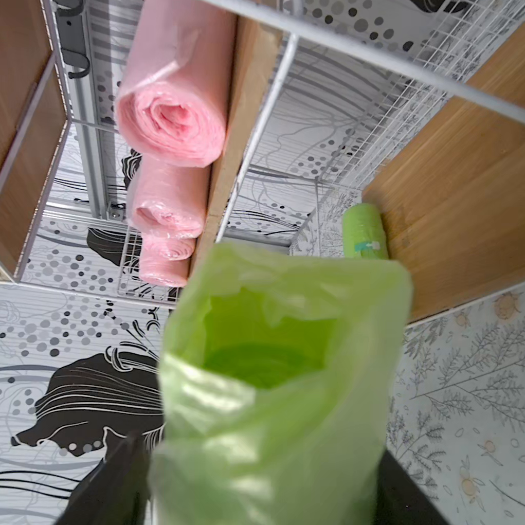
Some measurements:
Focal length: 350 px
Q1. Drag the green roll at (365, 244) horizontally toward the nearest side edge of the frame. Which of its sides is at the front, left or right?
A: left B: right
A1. B

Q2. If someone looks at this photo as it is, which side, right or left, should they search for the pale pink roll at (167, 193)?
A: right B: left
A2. B

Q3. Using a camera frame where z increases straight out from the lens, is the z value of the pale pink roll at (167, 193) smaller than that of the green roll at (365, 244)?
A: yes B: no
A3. A

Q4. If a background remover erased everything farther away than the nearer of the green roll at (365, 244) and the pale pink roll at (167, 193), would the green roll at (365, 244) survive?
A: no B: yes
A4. A

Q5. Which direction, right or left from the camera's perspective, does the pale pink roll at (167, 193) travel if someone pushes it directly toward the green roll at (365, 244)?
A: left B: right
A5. B

